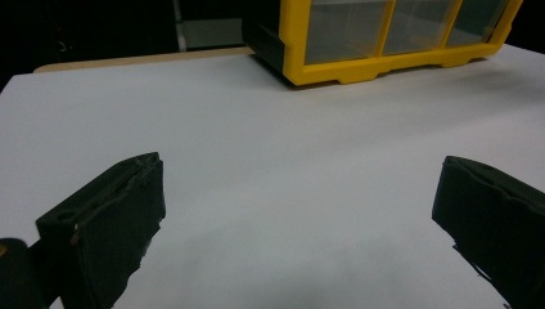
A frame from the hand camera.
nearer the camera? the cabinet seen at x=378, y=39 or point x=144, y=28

The cabinet seen at x=378, y=39

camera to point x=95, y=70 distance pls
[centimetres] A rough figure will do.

34 cm

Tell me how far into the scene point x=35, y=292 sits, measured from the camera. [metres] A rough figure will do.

0.05 m

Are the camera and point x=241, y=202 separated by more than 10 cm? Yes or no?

Yes

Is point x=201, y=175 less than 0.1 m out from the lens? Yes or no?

No

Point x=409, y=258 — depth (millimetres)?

156 mm

